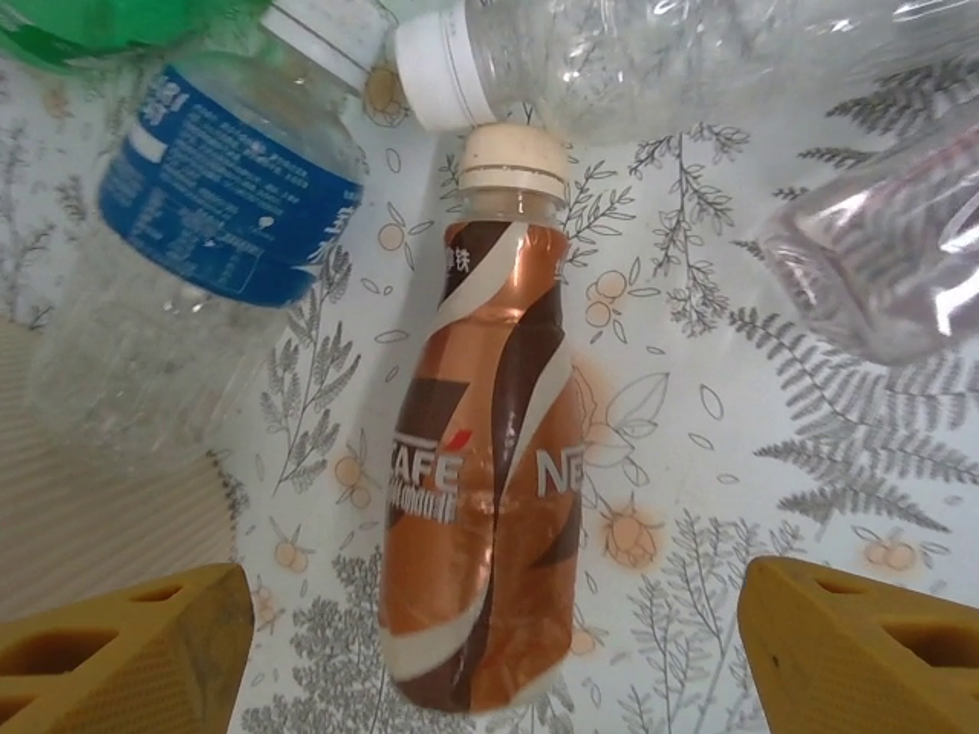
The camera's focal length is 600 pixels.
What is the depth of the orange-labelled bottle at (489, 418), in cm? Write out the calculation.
Real size ≈ 5.1 cm
Edges: (400, 412), (580, 425)
Apparent size = √((580 − 400)² + (425 − 412)²) = 180 px
Depth = focal length × real size / apparent size = 600 × 5.1 / 180 = 17.0 cm
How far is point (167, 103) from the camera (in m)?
0.153
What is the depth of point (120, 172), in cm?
16.0
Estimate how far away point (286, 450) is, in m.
0.235
